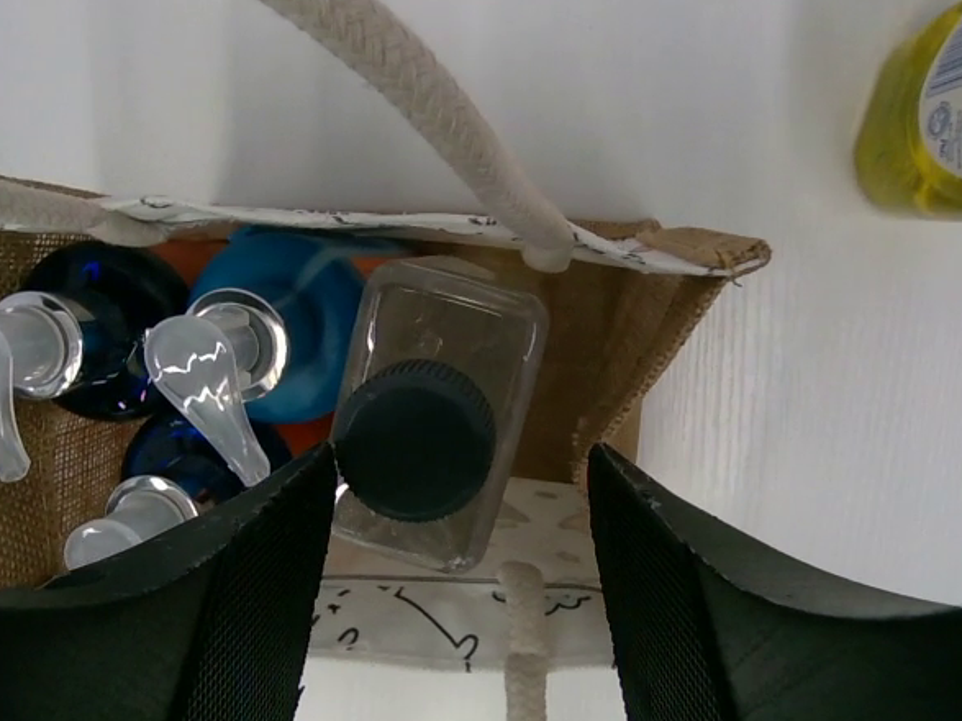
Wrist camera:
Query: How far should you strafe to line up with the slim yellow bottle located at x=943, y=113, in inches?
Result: right 6.8 in
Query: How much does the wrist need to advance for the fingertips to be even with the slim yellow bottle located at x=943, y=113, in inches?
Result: 5.3 in
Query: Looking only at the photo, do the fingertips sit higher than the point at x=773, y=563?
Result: yes
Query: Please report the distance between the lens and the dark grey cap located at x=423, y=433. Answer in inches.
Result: 5.3 in
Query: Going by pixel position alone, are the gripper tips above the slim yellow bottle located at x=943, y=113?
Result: no
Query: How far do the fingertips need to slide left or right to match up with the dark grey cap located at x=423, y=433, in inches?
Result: left 0.3 in
